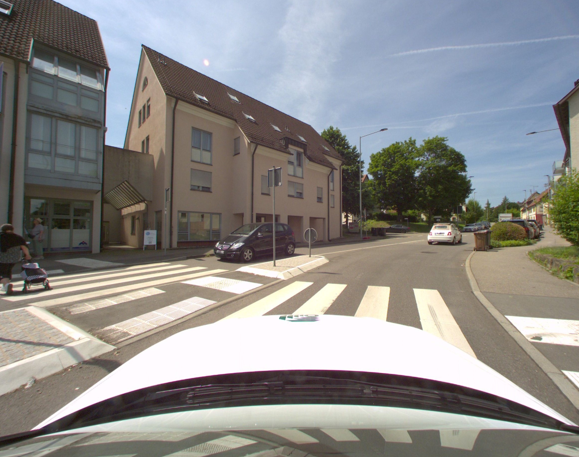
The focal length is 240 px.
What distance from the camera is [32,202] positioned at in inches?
437

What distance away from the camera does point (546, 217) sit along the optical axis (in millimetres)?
7502

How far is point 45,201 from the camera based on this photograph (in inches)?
451

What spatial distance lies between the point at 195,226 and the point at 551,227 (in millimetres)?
16795

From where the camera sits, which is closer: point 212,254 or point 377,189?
point 212,254

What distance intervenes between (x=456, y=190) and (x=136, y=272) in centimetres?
4990

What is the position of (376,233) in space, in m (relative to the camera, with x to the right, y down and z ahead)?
(10.39, 0.56, 28.52)

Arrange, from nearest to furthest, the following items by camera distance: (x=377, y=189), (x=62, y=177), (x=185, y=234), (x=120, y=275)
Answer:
(x=120, y=275) < (x=62, y=177) < (x=185, y=234) < (x=377, y=189)

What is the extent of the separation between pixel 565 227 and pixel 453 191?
4137 cm

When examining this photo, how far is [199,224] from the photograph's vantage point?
52.6 feet

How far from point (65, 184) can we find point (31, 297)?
7.55 meters

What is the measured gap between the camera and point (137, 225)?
18575 mm

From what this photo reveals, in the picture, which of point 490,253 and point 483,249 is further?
point 483,249

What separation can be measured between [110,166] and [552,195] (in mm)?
20366

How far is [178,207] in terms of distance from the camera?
49.4 ft

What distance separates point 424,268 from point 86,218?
15.3m

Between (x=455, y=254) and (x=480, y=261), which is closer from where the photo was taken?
(x=480, y=261)

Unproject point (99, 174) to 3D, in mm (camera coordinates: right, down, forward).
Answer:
(-8585, -2425, 11168)

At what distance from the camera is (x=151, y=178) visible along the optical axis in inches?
635

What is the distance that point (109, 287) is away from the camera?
587 centimetres

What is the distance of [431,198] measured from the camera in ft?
134

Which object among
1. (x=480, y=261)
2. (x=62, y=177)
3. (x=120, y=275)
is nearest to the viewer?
(x=120, y=275)

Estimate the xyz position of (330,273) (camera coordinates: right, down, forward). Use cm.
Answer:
(127, 136, 737)
